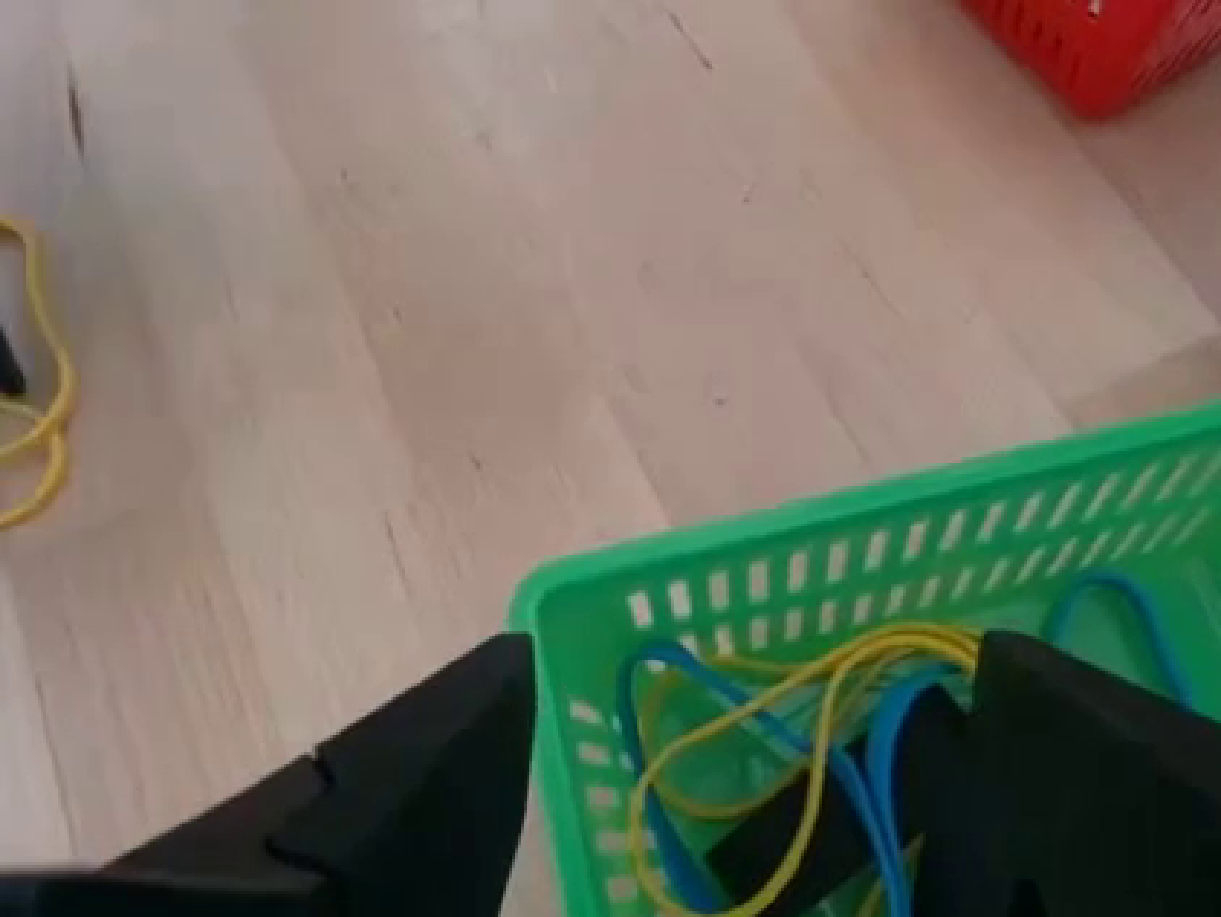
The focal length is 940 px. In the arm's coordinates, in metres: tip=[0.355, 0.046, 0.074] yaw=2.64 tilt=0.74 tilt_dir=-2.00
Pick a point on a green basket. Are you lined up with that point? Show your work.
Green basket: pixel (973, 536)
Where the gripper would land if lowered vertically: (761, 766)
Gap right in the picture ≈ 0.039 m
Gap up in the picture ≈ 0.036 m
Picture right, in the arm's axes = (cos(yaw), sin(yaw)) = (cos(2.64), sin(2.64)) = (-0.877, 0.481)
Picture up, in the arm's axes = (-sin(yaw), cos(yaw)) = (-0.481, -0.877)
Move = gap right · picture right + gap up · picture up = 0.039 · (-0.877, 0.481) + 0.036 · (-0.481, -0.877) = (-0.052, -0.013) m
Goal = tip + move = (0.355, 0.046) + (-0.052, -0.013) = (0.303, 0.033) m
Length of the move = √((-0.052)² + (-0.013)²) = 0.054 m
Lined up (within 0.02 m)? 0.054 ≥ 0.02, so no
